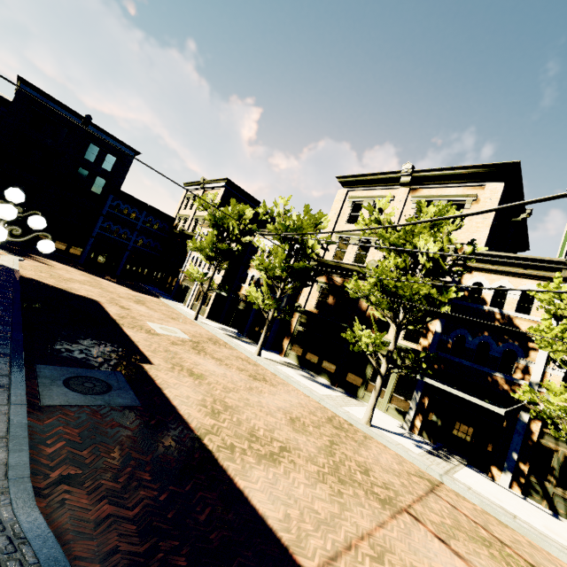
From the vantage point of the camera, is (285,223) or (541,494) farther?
(285,223)

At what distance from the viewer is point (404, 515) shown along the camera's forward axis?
685 cm

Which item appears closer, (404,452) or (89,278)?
(404,452)

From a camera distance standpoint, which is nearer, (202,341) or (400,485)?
(400,485)

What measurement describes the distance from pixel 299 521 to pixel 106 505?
3322mm

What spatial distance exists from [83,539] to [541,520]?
13257 mm

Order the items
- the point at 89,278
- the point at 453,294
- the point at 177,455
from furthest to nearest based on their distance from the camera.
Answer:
1. the point at 89,278
2. the point at 453,294
3. the point at 177,455

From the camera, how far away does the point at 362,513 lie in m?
6.29

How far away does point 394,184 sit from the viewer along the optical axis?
19969 mm

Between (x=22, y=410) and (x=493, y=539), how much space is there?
11.2 meters

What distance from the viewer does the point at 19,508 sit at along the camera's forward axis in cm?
347

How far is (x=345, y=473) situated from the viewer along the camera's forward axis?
25.5ft

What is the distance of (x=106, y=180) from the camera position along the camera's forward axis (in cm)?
3366

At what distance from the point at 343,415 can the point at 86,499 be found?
10.6m

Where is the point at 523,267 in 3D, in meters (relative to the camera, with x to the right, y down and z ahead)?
(11.19, -0.77, 13.23)

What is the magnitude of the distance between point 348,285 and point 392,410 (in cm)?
793

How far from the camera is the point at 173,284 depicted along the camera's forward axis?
3412 cm

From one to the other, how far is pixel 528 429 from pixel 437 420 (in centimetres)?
341

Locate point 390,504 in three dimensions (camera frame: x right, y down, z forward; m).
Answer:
(2.67, 5.52, 7.08)

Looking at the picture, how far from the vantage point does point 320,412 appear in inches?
480

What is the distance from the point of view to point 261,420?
910cm

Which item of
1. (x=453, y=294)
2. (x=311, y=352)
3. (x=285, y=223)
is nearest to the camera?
(x=453, y=294)

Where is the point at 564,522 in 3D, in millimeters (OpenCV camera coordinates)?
(9891, 8396, 9969)
